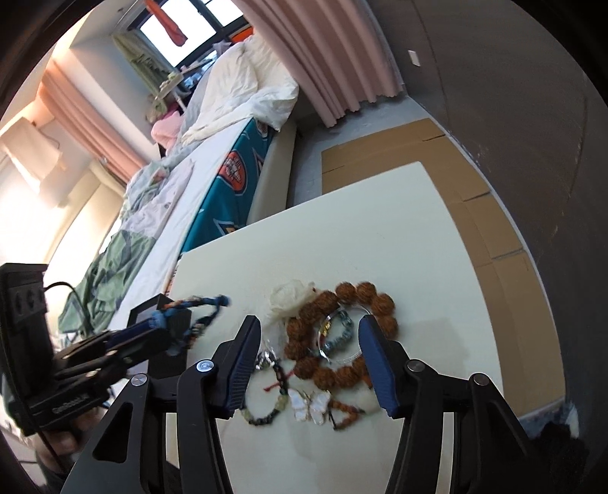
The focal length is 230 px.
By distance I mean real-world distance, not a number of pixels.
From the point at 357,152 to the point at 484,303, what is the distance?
113.6 cm

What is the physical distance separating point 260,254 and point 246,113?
3.033ft

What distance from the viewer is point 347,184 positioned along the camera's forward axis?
1001 mm

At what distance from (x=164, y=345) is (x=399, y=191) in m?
0.268

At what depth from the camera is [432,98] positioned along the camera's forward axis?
845 millimetres

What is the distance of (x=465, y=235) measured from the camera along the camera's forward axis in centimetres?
60.7

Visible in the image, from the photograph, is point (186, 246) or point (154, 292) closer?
point (154, 292)

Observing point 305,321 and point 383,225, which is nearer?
point 305,321

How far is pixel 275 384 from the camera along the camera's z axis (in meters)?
0.194

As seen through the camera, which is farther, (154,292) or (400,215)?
(154,292)

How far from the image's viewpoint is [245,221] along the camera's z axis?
27.01 inches

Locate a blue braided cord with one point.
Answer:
(201, 304)

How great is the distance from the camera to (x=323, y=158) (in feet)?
3.982

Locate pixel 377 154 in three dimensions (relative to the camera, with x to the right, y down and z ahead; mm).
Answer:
(342, -519, 1018)

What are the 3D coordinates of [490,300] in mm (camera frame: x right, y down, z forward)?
(485, 102, 477)

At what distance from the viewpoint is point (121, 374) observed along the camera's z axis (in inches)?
4.14

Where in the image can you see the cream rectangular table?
(342, 228)

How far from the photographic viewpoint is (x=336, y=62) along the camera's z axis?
1.012 m

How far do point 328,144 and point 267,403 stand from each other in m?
1.383
